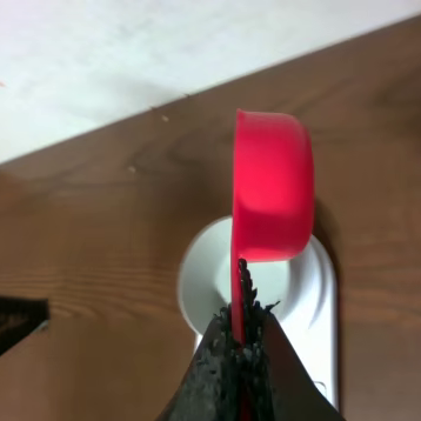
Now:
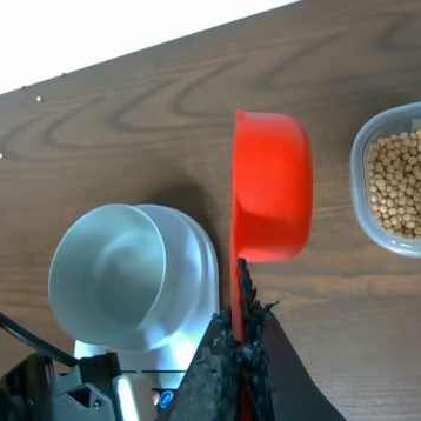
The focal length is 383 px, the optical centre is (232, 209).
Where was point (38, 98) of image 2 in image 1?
[164, 118]
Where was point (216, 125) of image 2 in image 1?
[334, 141]
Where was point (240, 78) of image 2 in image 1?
[358, 94]
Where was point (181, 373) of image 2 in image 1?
hidden
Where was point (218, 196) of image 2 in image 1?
[335, 212]
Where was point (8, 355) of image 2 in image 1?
[137, 347]
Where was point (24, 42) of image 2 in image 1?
[157, 70]
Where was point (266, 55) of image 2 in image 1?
[386, 71]
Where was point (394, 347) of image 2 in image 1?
out of view
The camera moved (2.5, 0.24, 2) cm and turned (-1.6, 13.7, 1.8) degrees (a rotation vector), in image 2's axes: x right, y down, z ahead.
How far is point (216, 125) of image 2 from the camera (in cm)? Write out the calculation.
In image 1: (334, 141)
Lens distortion: small
Corrected for the turn = (334, 141) rotated by (1.6, -13.7, -1.8) degrees = (238, 131)
Shift in x = 238 - 216 = 22 px
Pixels from centre = 238 - 232 = 6 px
Depth = (focal length * move right - pixels from centre * move ahead) / shift = (383 * 2.5 - 6 * 2) / 22 = (957.5 - 12) / 22 = 945.5 / 22 = 43.0 cm
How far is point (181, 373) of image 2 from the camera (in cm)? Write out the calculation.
In image 1: hidden, so can't triangulate
Depth ≈ 33.8 cm
